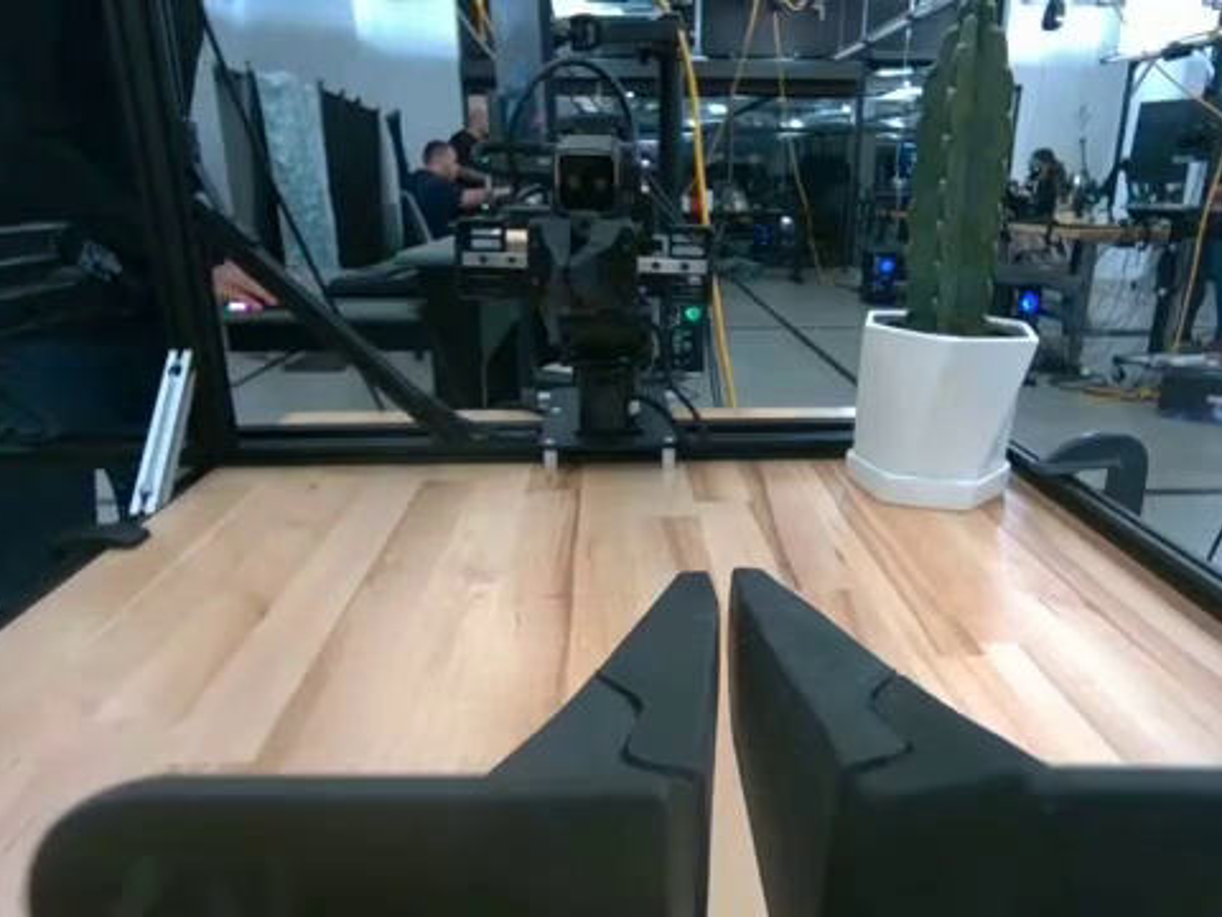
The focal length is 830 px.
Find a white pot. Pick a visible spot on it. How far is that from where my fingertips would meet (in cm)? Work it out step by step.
Where the fingertips would meet: pixel (725, 603), depth ≈ 10.9 cm
White pot: pixel (938, 393), depth ≈ 62.4 cm
Forward = object depth - fingertip depth = 62.4 - 10.9 = 51.5 cm
Right of the fingertips ≈ 21.1 cm
Down from the fingertips ≈ -7.1 cm
Total distance = √(forward² + right² + down²) = √(51.5² + 21.1² + (-7.1)²) = 56.1 cm
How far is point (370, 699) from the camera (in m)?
0.42
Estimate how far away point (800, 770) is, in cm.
7.2
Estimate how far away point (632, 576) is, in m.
0.55
